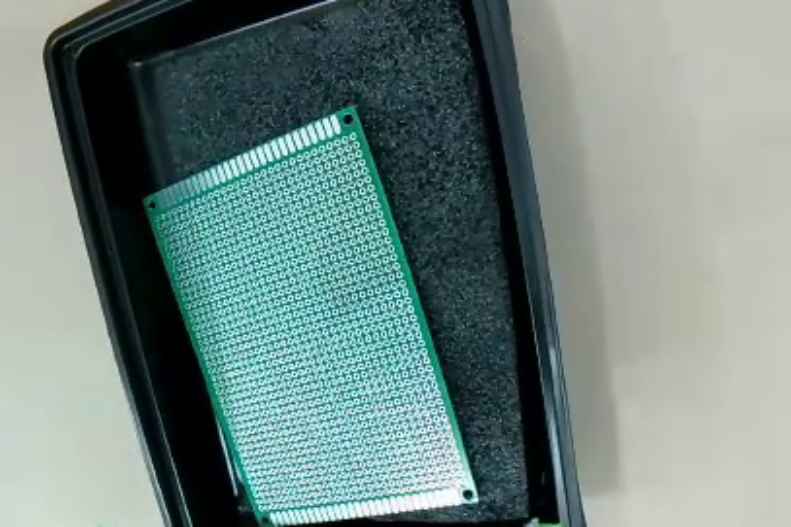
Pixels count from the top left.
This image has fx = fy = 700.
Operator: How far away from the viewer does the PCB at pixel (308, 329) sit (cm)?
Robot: ~21.2 centimeters
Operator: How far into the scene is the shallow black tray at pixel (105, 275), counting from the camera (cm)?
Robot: ~21.3 centimeters
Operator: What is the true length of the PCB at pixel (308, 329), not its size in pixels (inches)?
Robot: ~4.8 inches
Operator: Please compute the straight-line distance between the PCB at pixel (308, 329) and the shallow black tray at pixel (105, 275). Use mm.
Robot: ~66 millimeters
